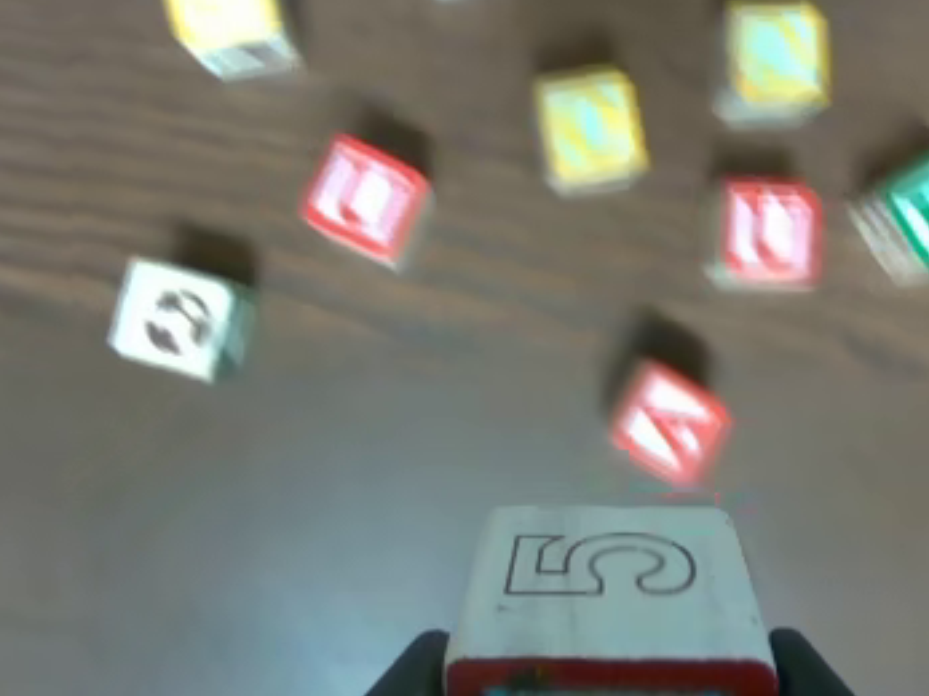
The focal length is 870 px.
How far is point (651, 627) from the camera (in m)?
0.08
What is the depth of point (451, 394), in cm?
31.3
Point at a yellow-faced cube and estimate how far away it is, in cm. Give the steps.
Pixel: (590, 108)
Edge pixels: (542, 139), (639, 121)
Apparent size = √((639 - 542)² + (139 - 121)²) = 99 px
Physical size ≈ 3.2 cm
Depth = focal length · physical size / apparent size = 870 · 3.2 / 99 = 28.1 cm
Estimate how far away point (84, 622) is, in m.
0.30
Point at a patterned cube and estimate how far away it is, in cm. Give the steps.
Pixel: (186, 309)
Edge pixels: (168, 371), (196, 273)
Apparent size = √((196 - 168)² + (371 - 273)²) = 102 px
Physical size ≈ 3.2 cm
Depth = focal length · physical size / apparent size = 870 · 3.2 / 102 = 27.3 cm
